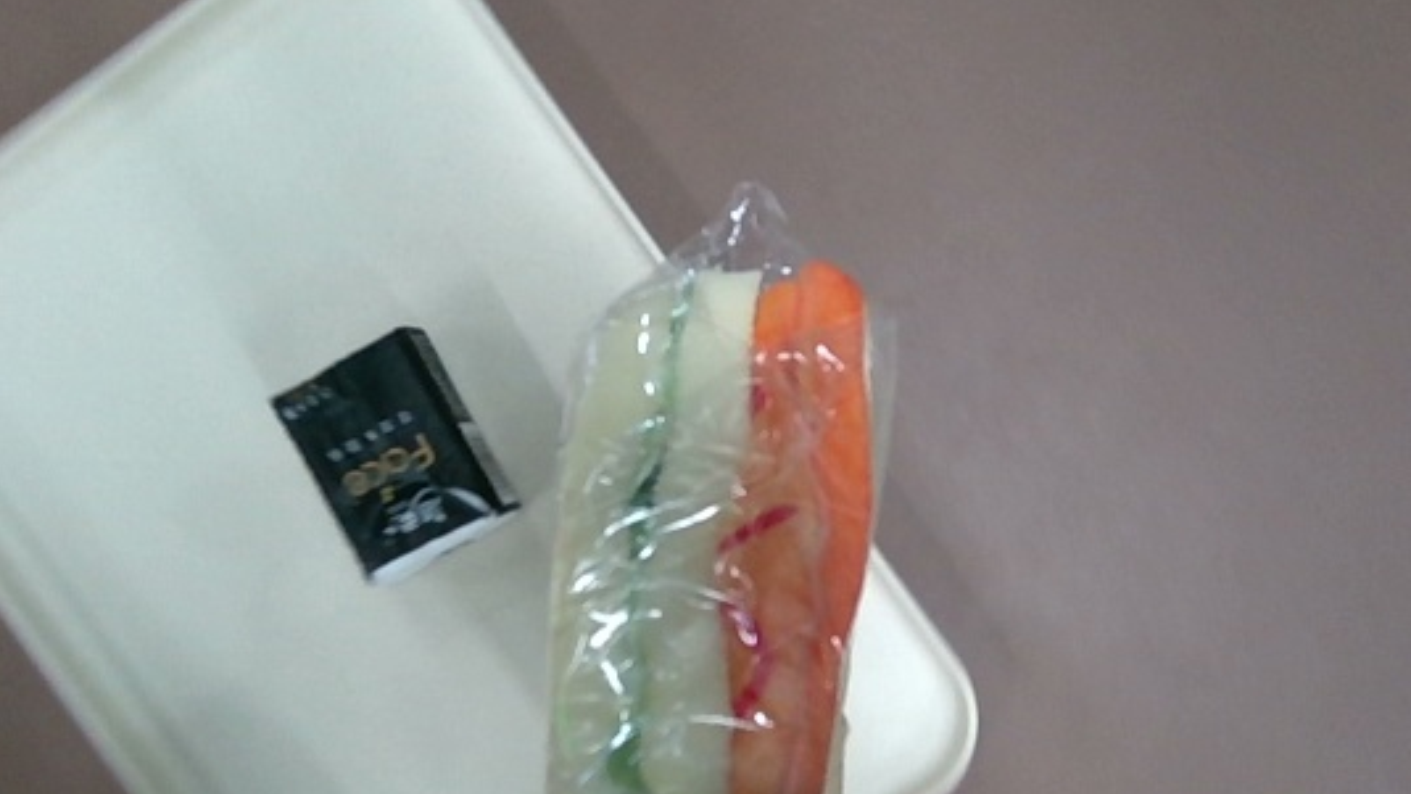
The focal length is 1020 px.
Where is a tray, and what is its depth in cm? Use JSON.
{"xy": [154, 338], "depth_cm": 36.6}
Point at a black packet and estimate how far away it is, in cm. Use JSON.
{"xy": [394, 457], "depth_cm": 33.7}
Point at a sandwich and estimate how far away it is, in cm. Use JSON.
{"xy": [708, 605], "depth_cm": 14.3}
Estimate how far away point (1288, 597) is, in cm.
36.3
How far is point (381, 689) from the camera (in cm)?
36.8
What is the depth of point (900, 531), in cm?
36.5
